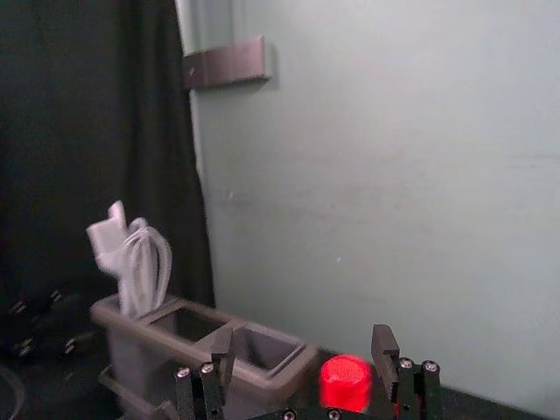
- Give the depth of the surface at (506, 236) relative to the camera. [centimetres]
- The depth is 63.4 centimetres.
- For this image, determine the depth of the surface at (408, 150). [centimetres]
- Roughly 69.4 centimetres.
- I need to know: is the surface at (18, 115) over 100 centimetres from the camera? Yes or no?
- no
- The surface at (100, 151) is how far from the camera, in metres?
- Approximately 0.836 metres.
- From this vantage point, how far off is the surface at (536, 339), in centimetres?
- Maybe 64.0 centimetres.
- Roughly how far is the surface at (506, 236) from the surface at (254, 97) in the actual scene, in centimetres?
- Roughly 62.7 centimetres.
